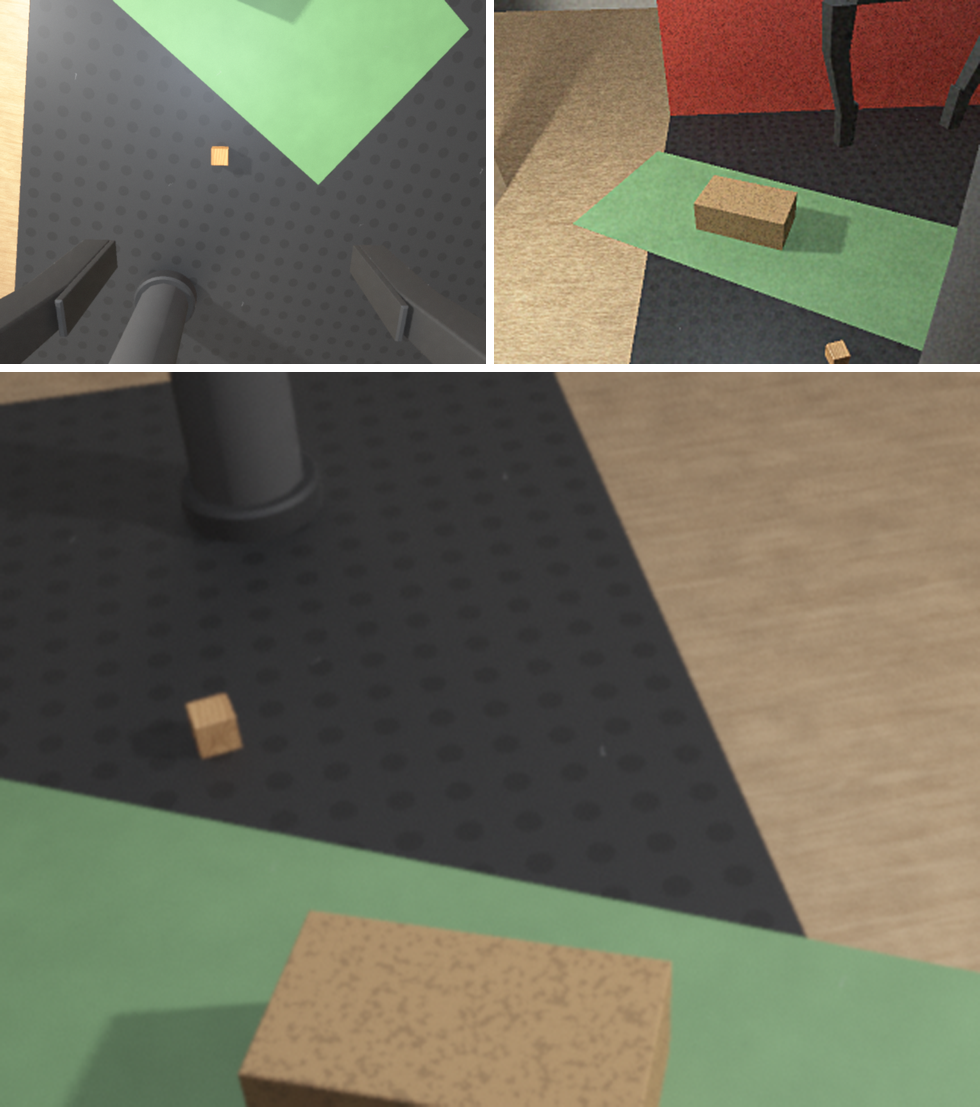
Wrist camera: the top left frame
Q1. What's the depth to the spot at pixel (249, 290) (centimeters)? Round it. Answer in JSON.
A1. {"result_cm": 47}

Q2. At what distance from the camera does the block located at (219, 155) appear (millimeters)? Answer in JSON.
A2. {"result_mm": 394}

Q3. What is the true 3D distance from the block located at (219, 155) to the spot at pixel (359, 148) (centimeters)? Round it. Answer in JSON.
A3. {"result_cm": 19}

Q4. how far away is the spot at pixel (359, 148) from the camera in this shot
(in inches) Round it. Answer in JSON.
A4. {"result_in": 16}

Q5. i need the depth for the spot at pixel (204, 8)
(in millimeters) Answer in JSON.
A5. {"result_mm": 370}

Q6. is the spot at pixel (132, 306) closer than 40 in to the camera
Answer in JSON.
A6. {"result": true}

